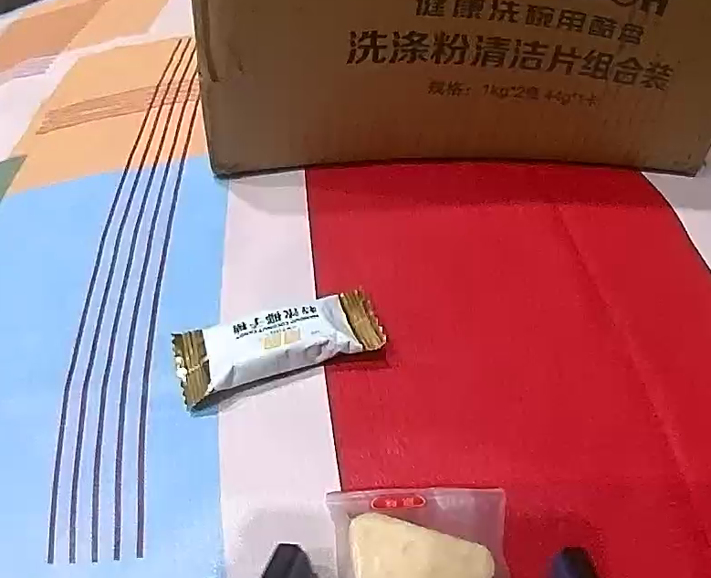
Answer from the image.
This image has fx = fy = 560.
**Question:** Who's closer to the camera, the surface at (402,124) or the surface at (604,577)? Answer in a sentence.
**Answer:** Of the surface at (604,577) and the surface at (402,124), the one nearer the lens is the surface at (604,577).

**Question:** How far is the surface at (663,477) from me, looking through this camera? Answer in a sentence.
**Answer:** From the lens, the surface at (663,477) is about 13.4cm away.

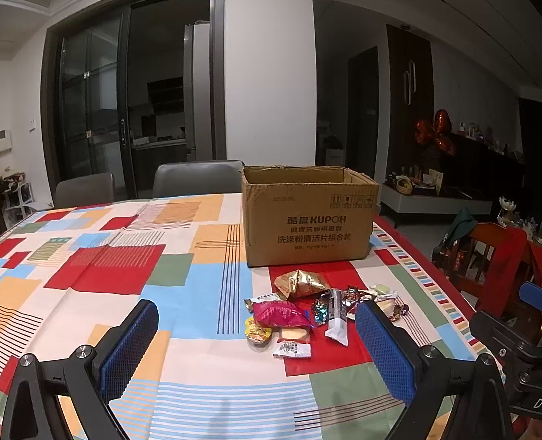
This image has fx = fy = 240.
**Question:** Who's closer to the camera, the surface at (324,251) or the surface at (327,110)? Answer in a sentence.
**Answer:** Of the surface at (327,110) and the surface at (324,251), the one nearer the lens is the surface at (324,251).

**Question:** How far is the surface at (348,82) from me, looking through this camera? Answer in a sentence.
**Answer:** From the lens, the surface at (348,82) is about 315.9cm away.

